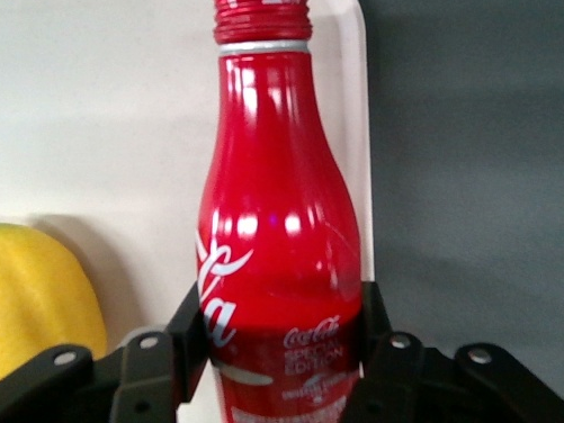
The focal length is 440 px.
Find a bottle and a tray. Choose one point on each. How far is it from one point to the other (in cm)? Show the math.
Bottle: at (278, 242), depth ≈ 11.4 cm
Tray: at (81, 73), depth ≈ 18.7 cm
Difference across the image ≈ 10.7 cm
Depth difference = 18.7 - 11.4 = 7.3 cm
Straight-line distance = √(difference across the image² + depth difference²) = √(10.7² + 7.3²) = 13.0 cm
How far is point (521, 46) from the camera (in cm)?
17.3
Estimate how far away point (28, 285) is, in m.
0.157
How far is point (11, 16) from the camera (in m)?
0.185
